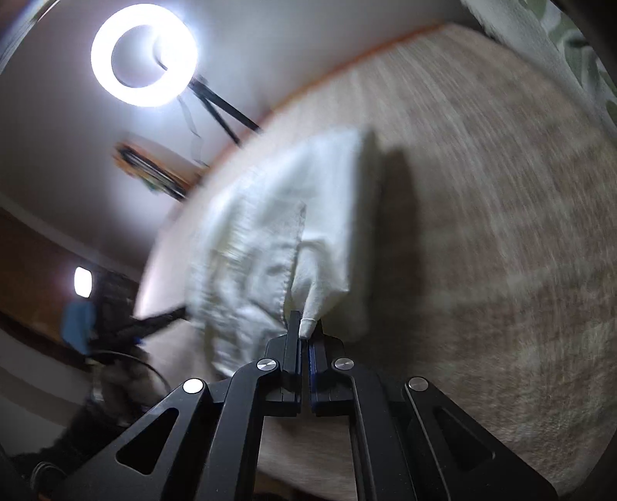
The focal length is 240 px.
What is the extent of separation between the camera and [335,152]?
164 mm

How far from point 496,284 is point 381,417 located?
109 mm

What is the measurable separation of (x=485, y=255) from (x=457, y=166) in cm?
7.4

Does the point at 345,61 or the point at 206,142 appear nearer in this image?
the point at 345,61

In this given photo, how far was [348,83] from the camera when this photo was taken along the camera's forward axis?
30.4cm

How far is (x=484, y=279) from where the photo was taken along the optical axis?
4.39 inches

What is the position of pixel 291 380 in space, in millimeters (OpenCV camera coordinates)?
(-5, 45, 76)

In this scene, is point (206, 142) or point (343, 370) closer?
point (343, 370)

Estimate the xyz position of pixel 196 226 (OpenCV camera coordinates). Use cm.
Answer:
(-24.8, -6.6, 50.0)

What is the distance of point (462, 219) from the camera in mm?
134

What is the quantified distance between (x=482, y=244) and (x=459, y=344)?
64 mm

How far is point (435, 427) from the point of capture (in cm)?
4.4

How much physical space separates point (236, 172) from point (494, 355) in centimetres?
48.7

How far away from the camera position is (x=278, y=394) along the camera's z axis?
71 mm

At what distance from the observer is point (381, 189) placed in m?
0.189

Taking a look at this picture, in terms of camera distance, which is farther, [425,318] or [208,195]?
[208,195]

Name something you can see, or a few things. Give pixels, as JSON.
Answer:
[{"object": "glowing ring lamp", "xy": [144, 54]}]

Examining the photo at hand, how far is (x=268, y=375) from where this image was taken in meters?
0.075
